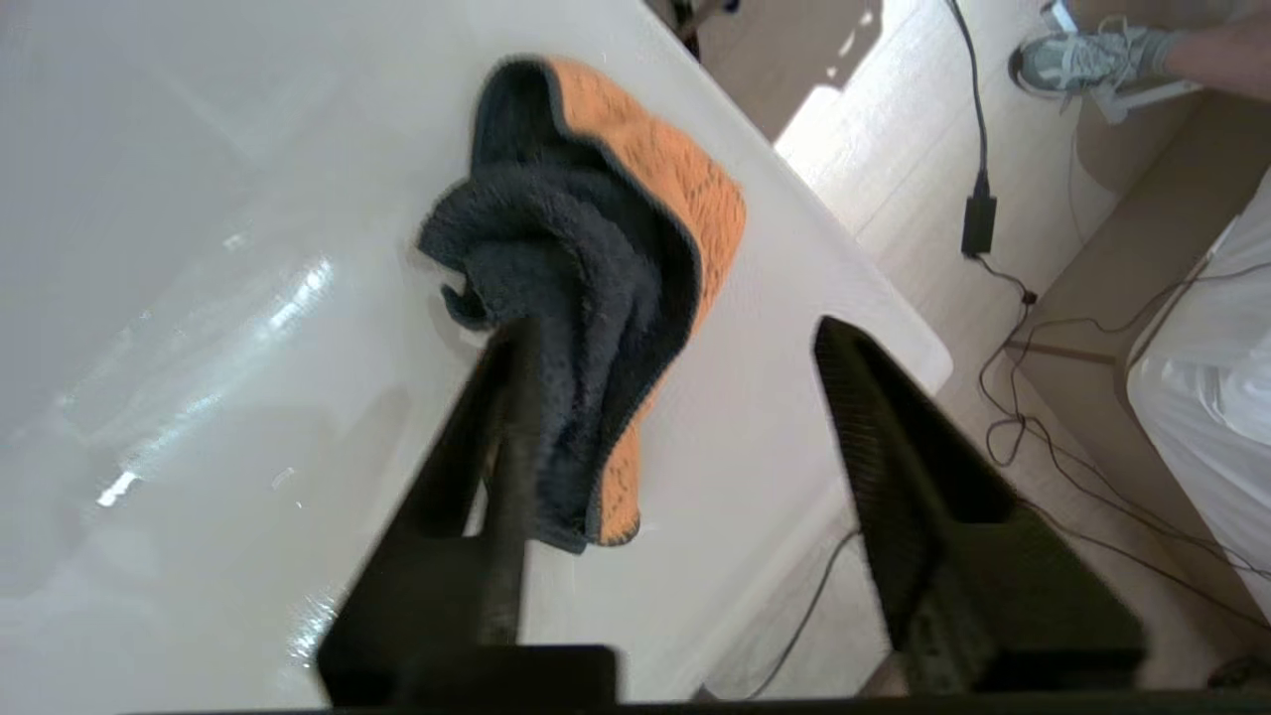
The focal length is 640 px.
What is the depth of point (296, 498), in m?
0.230
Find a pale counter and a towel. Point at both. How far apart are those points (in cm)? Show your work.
Pale counter: pixel (765, 396), depth ≈ 26.4 cm
Towel: pixel (586, 269), depth ≈ 19.1 cm
Gap in the image plane ≈ 8.0 cm
Depth gap = 26.4 - 19.1 = 7.3 cm
Distance = sqrt(gap in the image plane^2 + depth gap^2) = sqrt(8.0^2 + 7.3^2) = 10.8 cm
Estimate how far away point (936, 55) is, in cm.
116.3
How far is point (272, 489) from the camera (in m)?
0.228
